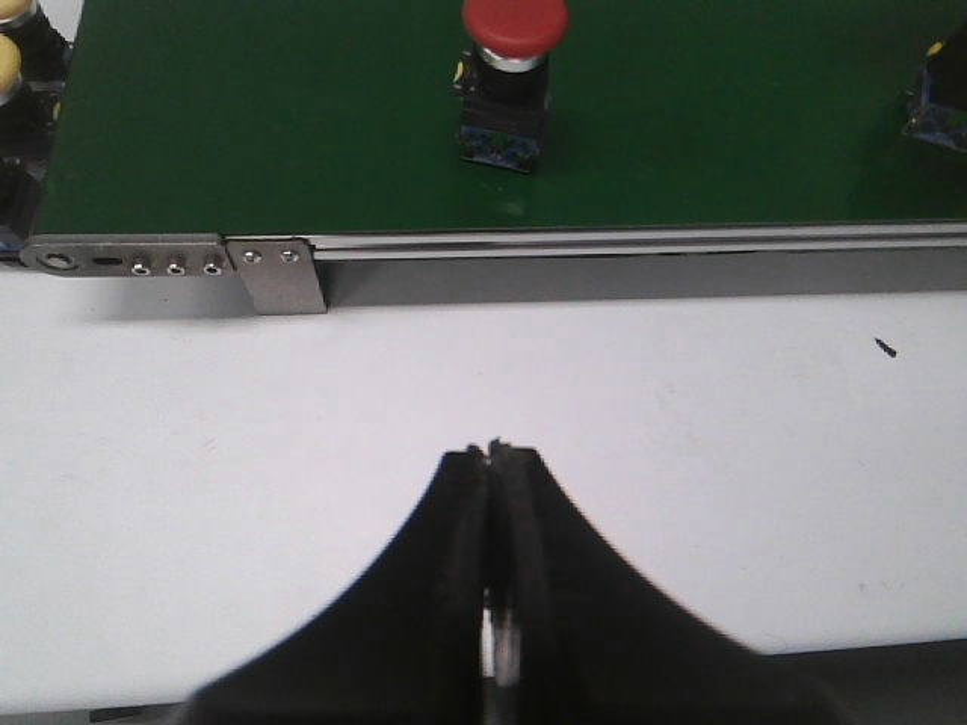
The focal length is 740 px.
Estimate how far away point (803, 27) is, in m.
0.37
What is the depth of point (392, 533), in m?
0.33
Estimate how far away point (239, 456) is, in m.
0.34
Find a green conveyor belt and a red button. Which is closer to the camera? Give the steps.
Green conveyor belt: pixel (230, 117), depth ≈ 32.8 cm
Red button: pixel (519, 29), depth ≈ 26.7 cm
Depths: 26.7 < 32.8
Answer: red button
